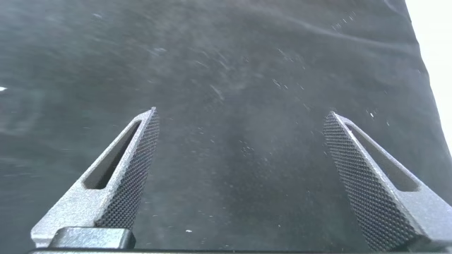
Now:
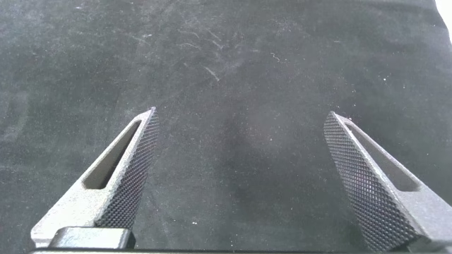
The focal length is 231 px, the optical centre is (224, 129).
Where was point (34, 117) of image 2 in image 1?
[44, 115]
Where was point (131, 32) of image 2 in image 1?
[145, 45]
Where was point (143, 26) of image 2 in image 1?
[157, 40]
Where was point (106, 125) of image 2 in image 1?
[113, 130]
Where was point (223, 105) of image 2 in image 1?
[225, 123]
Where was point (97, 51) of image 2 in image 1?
[111, 59]
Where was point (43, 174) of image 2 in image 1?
[47, 171]
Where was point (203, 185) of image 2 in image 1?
[200, 196]
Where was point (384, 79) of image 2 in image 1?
[371, 114]
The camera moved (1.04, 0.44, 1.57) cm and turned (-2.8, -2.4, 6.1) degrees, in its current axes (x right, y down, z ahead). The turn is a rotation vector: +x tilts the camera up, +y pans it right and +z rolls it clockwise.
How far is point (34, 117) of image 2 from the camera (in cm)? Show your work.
Same point in image 1: (44, 115)
Lens distortion: small
With the camera's turn undone = (44, 115) rotated by (2.8, 2.4, -6.1) degrees = (58, 122)
Shift in x = 58 - 34 = 24 px
Pixels from centre = 58 - 224 = -166 px
Depth = (focal length * move right - pixels from centre * move ahead) / shift = (231 * 1.04 - (-166) * 1.57) / 24 = (240.24 - (-260.62)) / 24 = 500.86 / 24 = 20.9 cm
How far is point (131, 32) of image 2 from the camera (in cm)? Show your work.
Same point in image 1: (145, 45)
Lens distortion: small
With the camera's turn undone = (145, 45) rotated by (2.8, 2.4, -6.1) degrees = (145, 42)
Shift in x = 145 - 131 = 14 px
Pixels from centre = 145 - 224 = -79 px
Depth = (focal length * move right - pixels from centre * move ahead) / shift = (231 * 1.04 - (-79) * 1.57) / 14 = (240.24 - (-124.03)) / 14 = 364.27 / 14 = 26.0 cm
